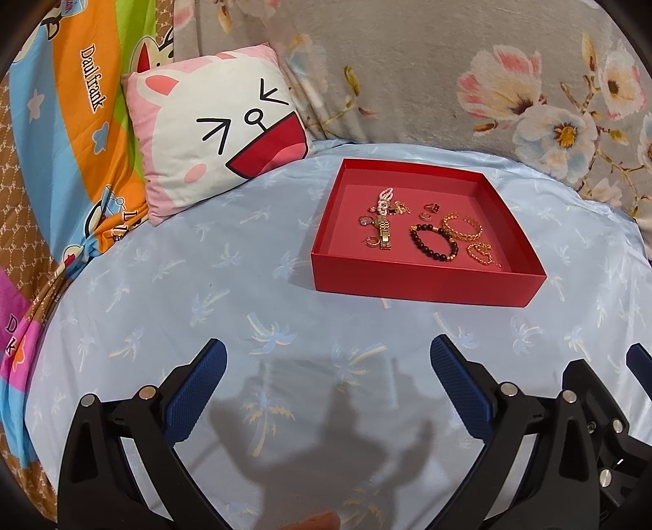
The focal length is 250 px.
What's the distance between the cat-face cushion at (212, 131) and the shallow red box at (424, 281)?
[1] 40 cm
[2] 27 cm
[1] 40 cm
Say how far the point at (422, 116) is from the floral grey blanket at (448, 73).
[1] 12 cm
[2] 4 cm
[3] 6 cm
[1] 12 cm
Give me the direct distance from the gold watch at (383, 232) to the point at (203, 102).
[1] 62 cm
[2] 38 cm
[2] 38 cm
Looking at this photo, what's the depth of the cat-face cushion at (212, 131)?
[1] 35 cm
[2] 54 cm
[1] 35 cm
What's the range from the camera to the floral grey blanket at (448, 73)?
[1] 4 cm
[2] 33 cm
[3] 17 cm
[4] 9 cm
[2] 33 cm
